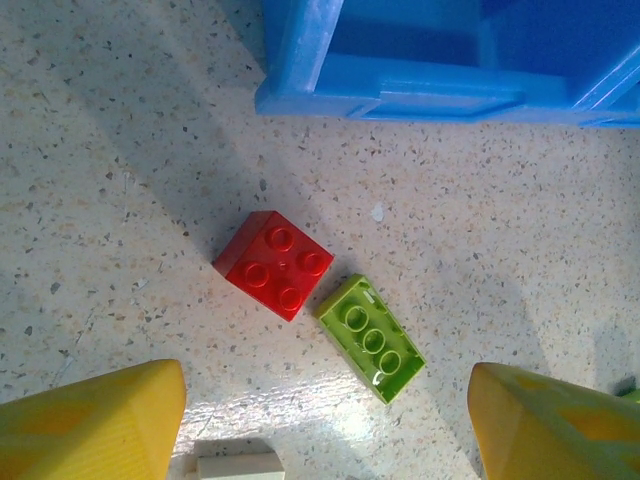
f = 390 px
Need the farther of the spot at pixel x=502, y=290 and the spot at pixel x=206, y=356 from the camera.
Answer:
the spot at pixel x=502, y=290
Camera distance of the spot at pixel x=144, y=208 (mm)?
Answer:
approximately 164 millimeters
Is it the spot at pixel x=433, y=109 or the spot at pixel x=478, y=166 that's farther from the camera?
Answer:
the spot at pixel x=478, y=166
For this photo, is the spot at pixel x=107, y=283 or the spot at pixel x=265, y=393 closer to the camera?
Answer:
the spot at pixel x=107, y=283
